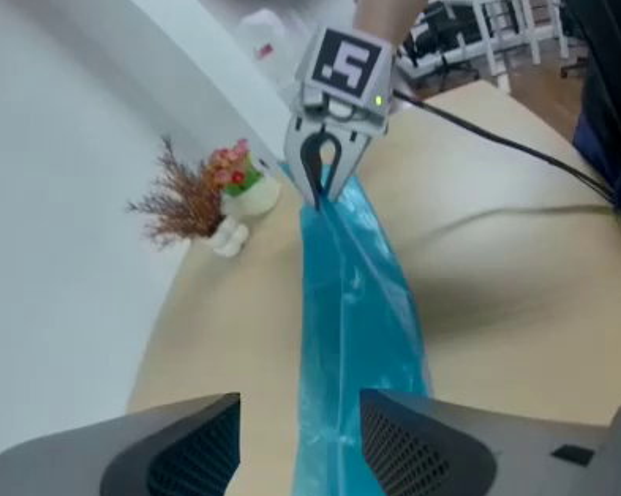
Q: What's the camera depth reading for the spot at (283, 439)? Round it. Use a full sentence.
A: The depth of the spot at (283, 439) is 25cm.
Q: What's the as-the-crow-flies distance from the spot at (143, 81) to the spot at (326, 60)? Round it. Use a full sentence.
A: Going straight from the spot at (143, 81) to the spot at (326, 60) covers 108cm.
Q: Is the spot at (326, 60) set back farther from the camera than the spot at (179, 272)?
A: Nope
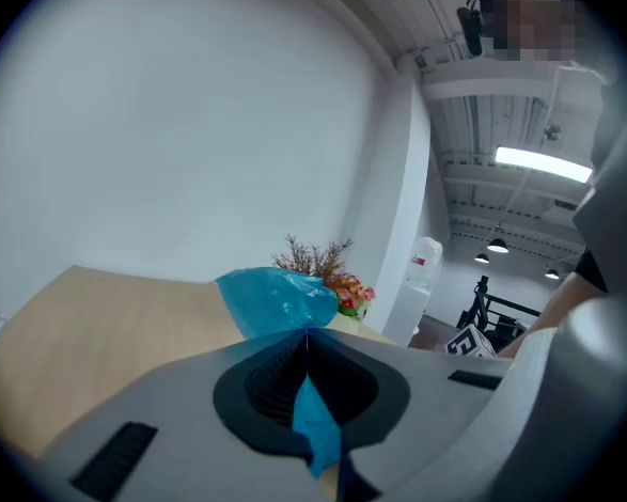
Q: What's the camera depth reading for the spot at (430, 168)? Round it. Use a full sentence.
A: The depth of the spot at (430, 168) is 221cm.
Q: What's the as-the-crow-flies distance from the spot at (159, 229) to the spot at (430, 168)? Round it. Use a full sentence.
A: Going straight from the spot at (159, 229) to the spot at (430, 168) covers 336cm.
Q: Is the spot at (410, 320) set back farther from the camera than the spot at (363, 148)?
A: Yep
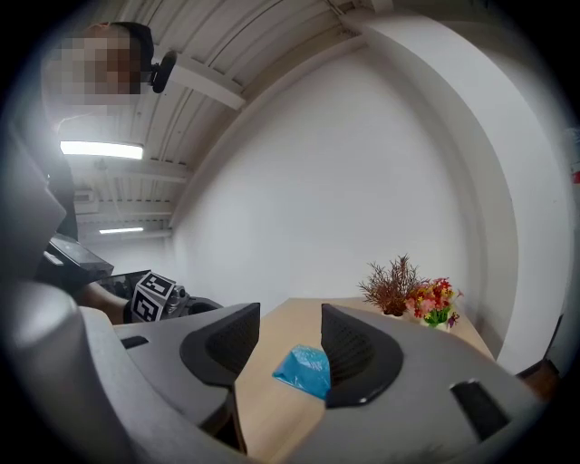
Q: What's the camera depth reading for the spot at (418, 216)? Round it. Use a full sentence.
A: The depth of the spot at (418, 216) is 58cm.
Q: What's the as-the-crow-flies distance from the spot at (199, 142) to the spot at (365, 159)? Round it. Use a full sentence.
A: Going straight from the spot at (199, 142) to the spot at (365, 159) covers 241cm.
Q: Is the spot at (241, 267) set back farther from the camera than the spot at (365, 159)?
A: Yep
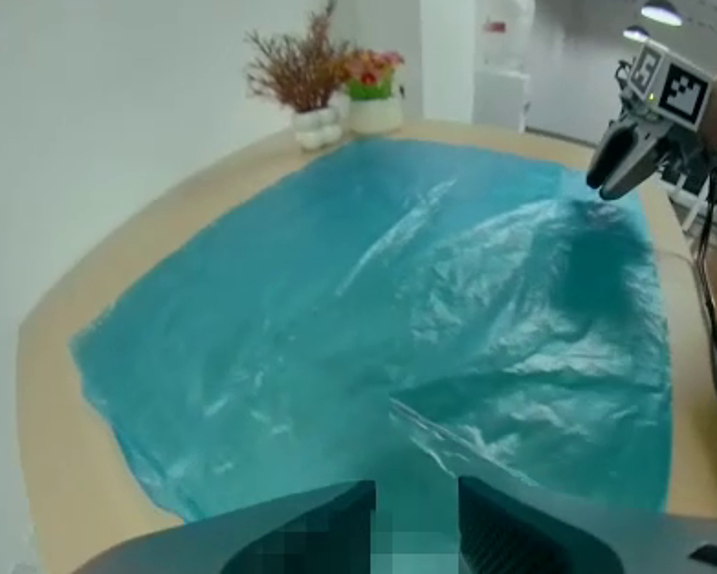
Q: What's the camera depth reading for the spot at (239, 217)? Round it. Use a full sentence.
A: The depth of the spot at (239, 217) is 42cm.
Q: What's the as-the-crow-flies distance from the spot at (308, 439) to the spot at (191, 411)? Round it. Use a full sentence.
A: Going straight from the spot at (308, 439) to the spot at (191, 411) covers 10cm.
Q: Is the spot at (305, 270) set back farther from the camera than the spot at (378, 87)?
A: Nope
